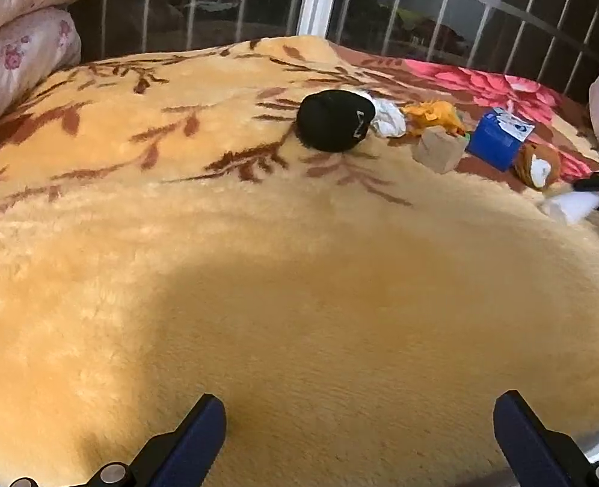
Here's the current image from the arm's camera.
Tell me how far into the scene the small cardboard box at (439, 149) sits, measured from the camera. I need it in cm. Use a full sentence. The camera sees the small cardboard box at (439, 149) at a depth of 32.2 centimeters.
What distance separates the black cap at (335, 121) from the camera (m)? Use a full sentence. From the viewpoint of this photo, the black cap at (335, 121) is 0.299 meters away.
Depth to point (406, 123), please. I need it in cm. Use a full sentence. From the lens, point (406, 123) is about 38.4 centimeters away.
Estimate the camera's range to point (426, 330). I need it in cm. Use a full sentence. The distance between the lens and point (426, 330) is 14.7 centimeters.
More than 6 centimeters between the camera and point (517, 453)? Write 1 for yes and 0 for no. 1
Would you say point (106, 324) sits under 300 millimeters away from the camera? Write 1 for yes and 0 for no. 1
